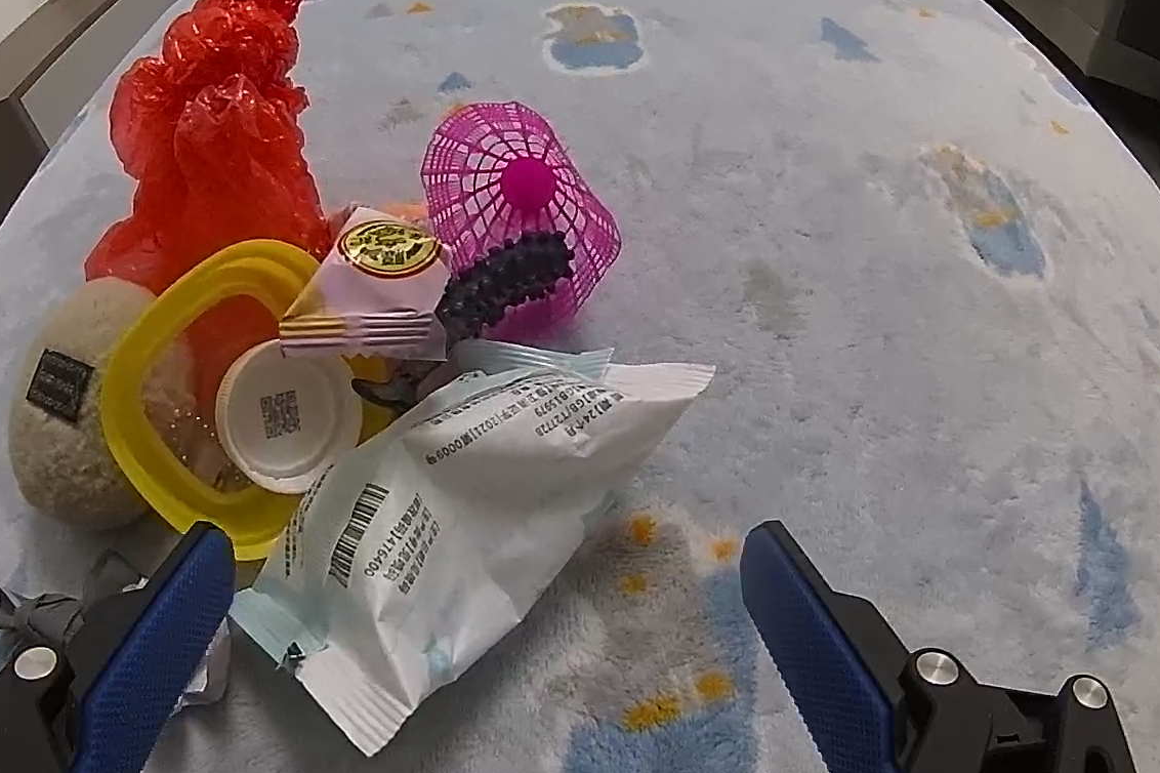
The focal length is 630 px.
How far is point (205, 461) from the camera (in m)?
0.165
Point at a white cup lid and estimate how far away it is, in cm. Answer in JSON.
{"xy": [288, 412], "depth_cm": 16.6}
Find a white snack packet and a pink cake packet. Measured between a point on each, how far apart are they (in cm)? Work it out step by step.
White snack packet: pixel (436, 532), depth ≈ 11.8 cm
Pink cake packet: pixel (379, 283), depth ≈ 10.8 cm
Gap across the image ≈ 4.7 cm
Depth gap = 11.8 − 10.8 = 1.0 cm
Distance = √(gap across the image² + depth gap²) = √(4.7² + 1.0²) = 4.8 cm
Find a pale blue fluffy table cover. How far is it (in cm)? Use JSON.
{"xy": [988, 379], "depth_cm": 16.1}
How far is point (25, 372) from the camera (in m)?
0.152
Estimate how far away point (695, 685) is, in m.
0.130
